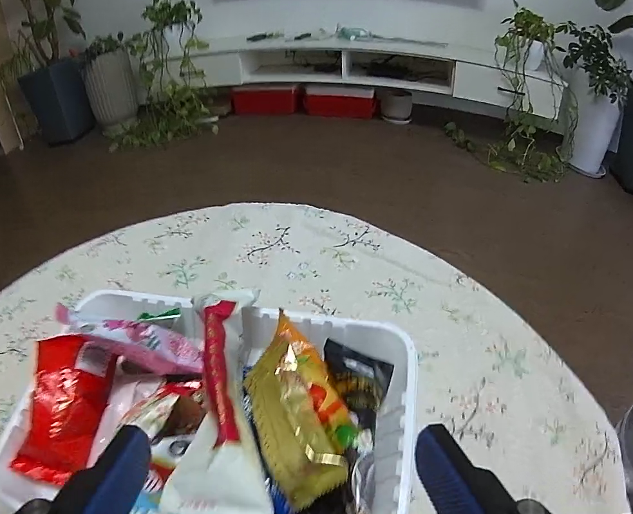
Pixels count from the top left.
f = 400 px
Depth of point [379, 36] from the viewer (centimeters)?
170.4 cm, roughly.
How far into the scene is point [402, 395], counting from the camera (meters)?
Approximately 0.222 m.
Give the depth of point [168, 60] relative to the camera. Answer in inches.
It's about 64.2 in away.
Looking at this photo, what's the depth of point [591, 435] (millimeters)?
I'd estimate 212 mm.
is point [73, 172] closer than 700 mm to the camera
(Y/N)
N.
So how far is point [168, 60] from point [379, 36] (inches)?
I get 39.5 in.
